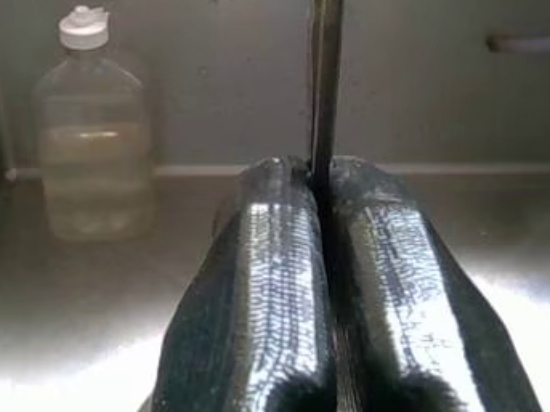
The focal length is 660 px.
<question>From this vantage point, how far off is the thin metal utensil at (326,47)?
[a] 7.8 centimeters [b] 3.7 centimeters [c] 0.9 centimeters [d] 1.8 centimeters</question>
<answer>a</answer>
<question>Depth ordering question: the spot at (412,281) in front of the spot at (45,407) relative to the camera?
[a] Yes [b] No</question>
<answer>a</answer>
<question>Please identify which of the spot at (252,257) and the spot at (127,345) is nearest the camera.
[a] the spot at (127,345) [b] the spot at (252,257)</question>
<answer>b</answer>
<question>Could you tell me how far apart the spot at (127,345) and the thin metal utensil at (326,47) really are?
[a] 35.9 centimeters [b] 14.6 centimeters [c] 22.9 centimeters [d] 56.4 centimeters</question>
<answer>a</answer>
